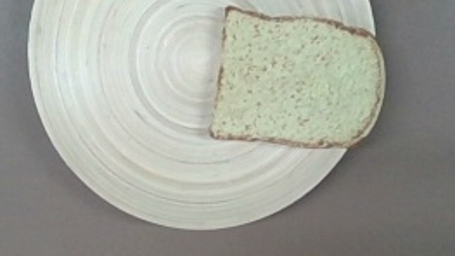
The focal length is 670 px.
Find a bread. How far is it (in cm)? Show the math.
Location: (300, 80)
Edges: (220, 72), (383, 93)
Size in the image = √((383 - 220)² + (93 - 72)²) = 164 px
True size ≈ 14.2 cm
Distance = focal length × true size / size in the image = 670 × 14.2 / 164 = 58.0 cm
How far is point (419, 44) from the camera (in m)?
0.617
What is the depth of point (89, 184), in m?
0.614
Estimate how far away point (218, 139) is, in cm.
62.0
